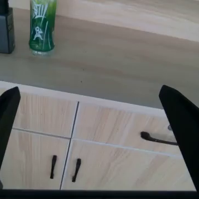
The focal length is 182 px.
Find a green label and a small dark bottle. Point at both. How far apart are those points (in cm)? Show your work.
Green label: pixel (42, 27), depth ≈ 43.7 cm
Small dark bottle: pixel (3, 30), depth ≈ 42.6 cm
Offset across the image ≈ 9.0 cm
Depth offset = 43.7 - 42.6 = 1.1 cm
Total distance = √(offset across the image² + depth offset²) = √(9.0² + 1.1²) = 9.1 cm
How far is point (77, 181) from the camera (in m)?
0.686
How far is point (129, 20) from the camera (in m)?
0.739
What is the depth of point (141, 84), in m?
0.477
